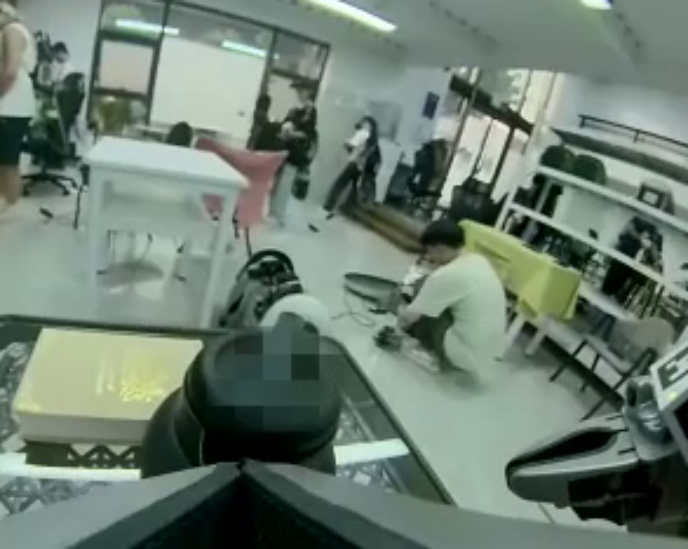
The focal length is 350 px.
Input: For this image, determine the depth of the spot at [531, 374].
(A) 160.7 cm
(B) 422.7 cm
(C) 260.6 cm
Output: C
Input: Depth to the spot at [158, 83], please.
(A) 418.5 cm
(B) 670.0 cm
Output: A
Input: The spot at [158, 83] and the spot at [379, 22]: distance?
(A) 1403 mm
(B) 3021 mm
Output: B
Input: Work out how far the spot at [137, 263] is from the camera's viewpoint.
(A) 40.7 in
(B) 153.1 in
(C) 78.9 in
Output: C
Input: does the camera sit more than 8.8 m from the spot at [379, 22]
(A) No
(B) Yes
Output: A
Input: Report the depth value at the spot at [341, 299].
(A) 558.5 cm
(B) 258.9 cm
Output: B
